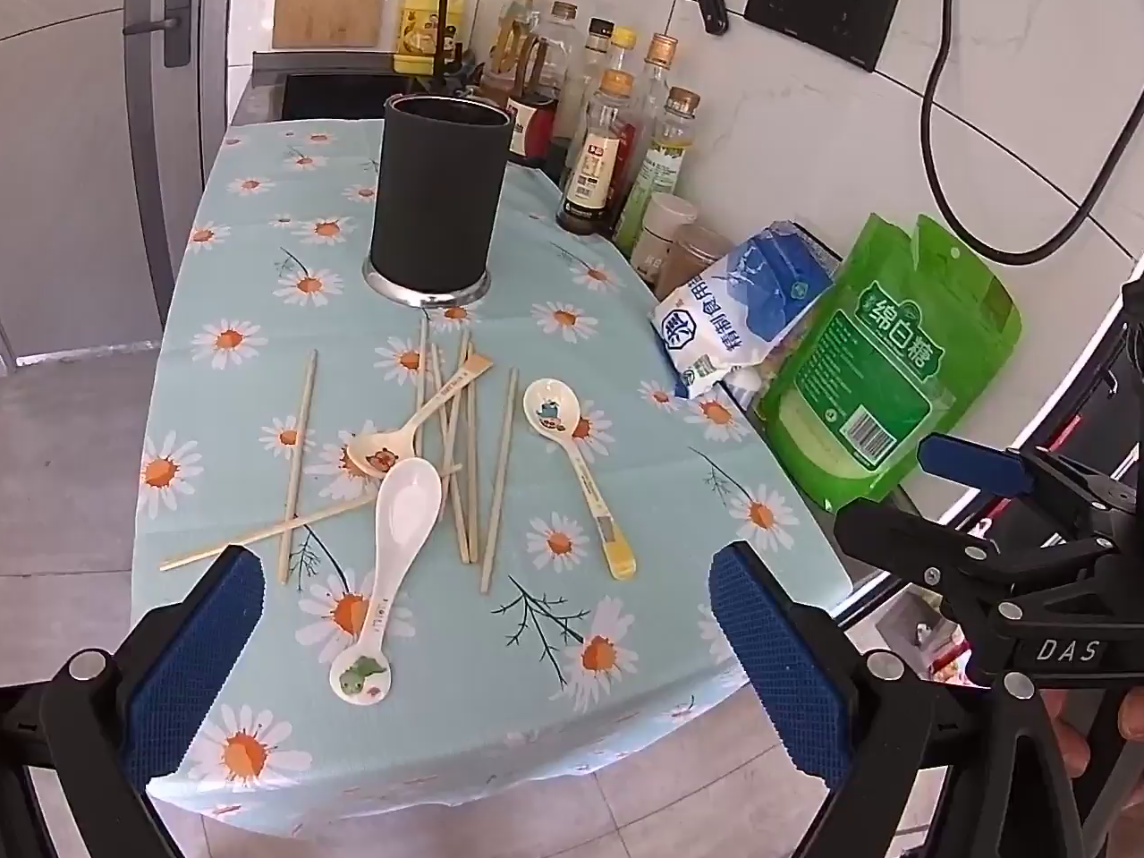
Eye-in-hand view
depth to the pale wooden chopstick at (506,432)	15.2 inches
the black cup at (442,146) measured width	3.9 inches
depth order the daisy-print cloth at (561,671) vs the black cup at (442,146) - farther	the black cup
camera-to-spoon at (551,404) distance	16.1 inches
